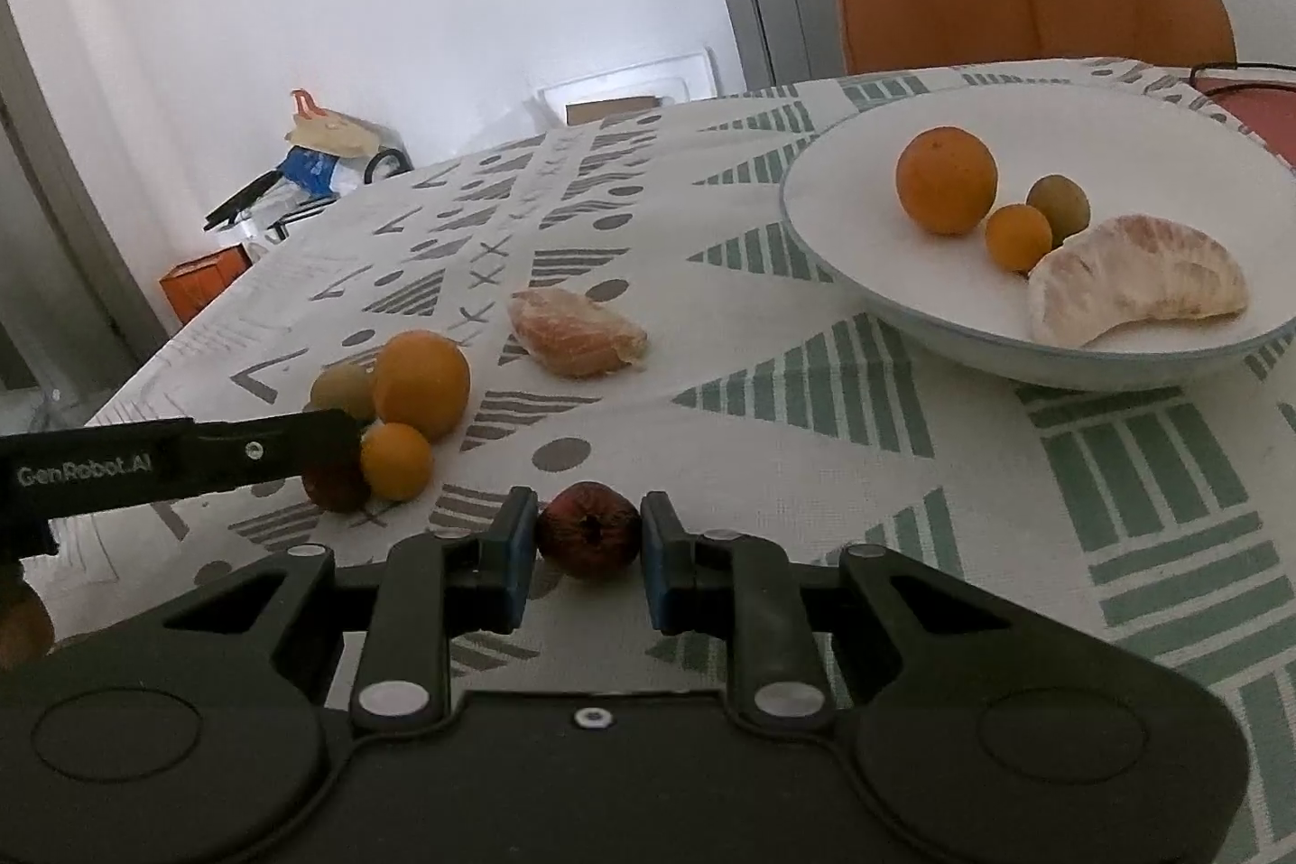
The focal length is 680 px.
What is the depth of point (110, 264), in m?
2.18
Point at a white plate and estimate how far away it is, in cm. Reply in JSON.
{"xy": [1138, 153], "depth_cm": 20.4}
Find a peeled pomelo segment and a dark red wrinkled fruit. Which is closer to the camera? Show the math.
Peeled pomelo segment: at (566, 331), depth: about 23.3 cm
Dark red wrinkled fruit: at (586, 531), depth: about 12.8 cm
Depths: 12.8 < 23.3
Answer: dark red wrinkled fruit
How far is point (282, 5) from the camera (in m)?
1.69
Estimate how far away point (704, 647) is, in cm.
13.8
